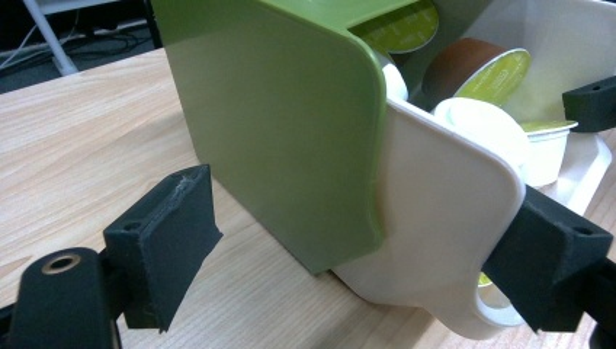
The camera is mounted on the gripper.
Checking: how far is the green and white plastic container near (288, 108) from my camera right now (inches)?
4.2

